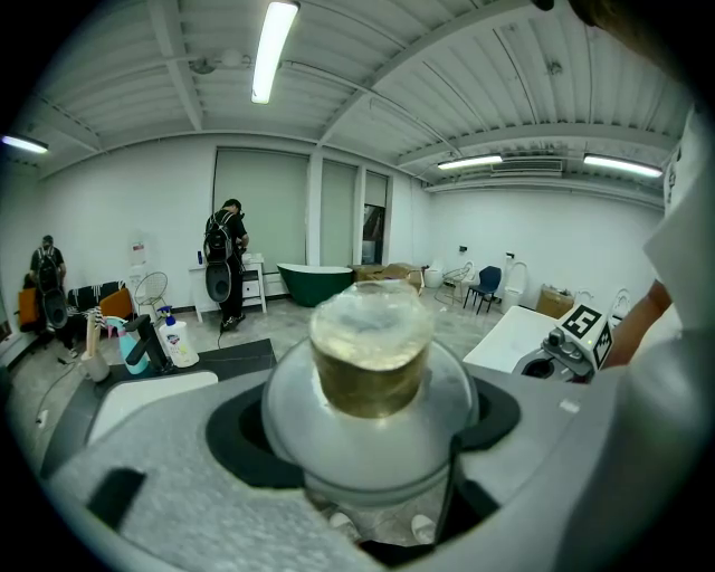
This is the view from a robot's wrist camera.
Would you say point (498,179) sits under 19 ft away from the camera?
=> yes
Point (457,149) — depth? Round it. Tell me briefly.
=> Maybe 7 ft.
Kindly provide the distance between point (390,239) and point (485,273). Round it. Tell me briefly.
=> I get 7 ft.
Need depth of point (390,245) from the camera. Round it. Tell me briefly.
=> Point (390,245) sits about 13 ft away.
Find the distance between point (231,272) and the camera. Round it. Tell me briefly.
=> Close to 6 ft.
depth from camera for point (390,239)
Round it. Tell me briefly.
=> I'd say 13 ft.
